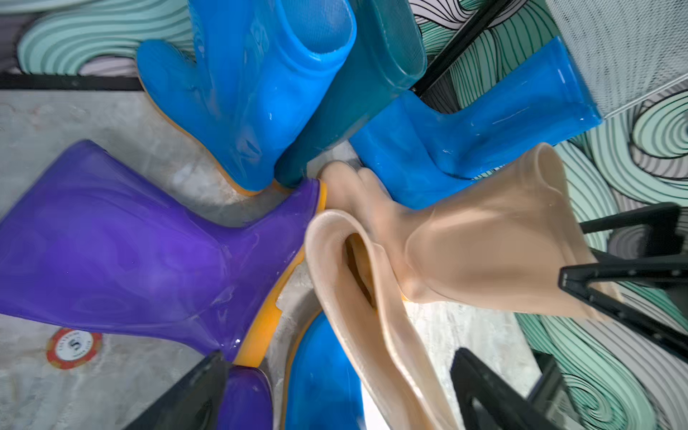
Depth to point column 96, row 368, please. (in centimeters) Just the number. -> 24
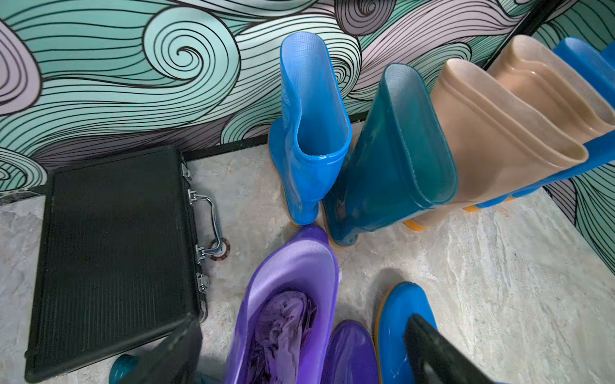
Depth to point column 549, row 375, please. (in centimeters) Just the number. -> 40
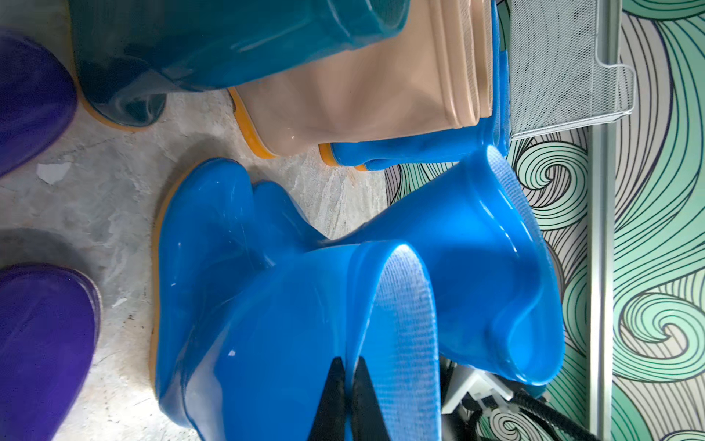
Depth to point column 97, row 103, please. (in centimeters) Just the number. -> 19
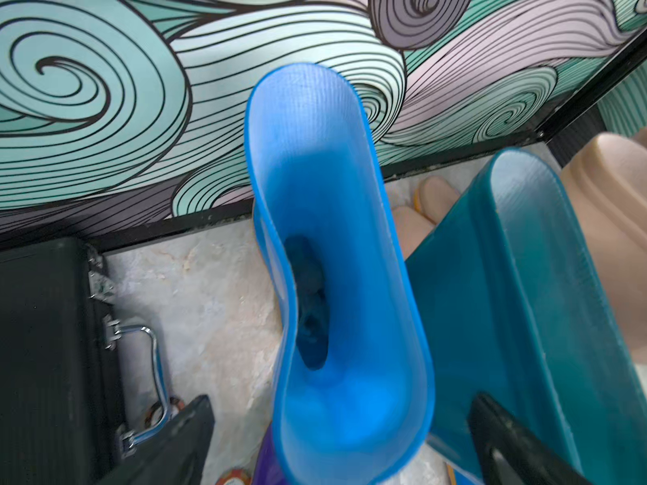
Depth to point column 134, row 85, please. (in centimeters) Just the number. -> 24
